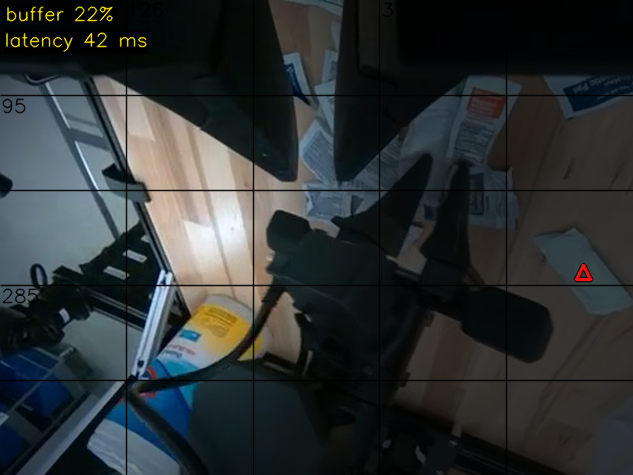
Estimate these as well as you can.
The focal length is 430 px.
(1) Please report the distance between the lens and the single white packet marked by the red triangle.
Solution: Approx. 0.31 metres.
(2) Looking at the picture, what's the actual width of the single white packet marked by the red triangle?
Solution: Approx. 0.03 metres.
